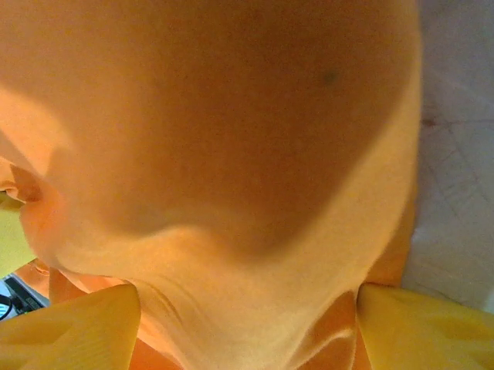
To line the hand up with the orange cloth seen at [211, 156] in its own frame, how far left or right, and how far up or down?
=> To center the orange cloth seen at [211, 156] on the tool axis, the gripper moves 1.0 centimeters left and 4.4 centimeters up.
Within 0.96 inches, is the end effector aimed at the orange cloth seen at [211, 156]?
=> No.
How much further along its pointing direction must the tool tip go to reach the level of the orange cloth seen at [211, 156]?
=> In the gripper's forward direction, the gap from the tips to the orange cloth seen at [211, 156] measures 0.7 centimeters.
